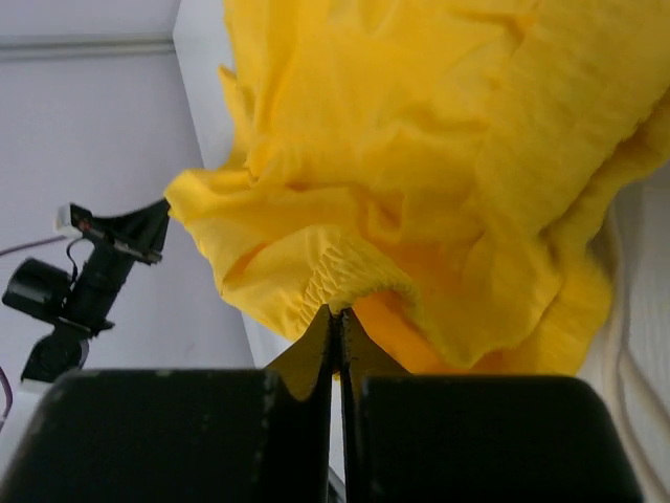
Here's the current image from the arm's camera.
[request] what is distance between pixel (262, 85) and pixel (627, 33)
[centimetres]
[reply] around 27.9 centimeters
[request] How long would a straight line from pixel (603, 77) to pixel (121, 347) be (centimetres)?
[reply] around 89.1 centimeters
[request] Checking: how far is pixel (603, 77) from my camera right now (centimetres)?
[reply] around 13.3 centimeters
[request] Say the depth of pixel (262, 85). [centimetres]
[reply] around 34.6 centimeters
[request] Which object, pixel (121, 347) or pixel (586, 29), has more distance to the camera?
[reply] pixel (121, 347)
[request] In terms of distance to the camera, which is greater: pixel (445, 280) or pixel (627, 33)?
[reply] pixel (445, 280)
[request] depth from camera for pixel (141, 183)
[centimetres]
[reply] around 79.7 centimeters
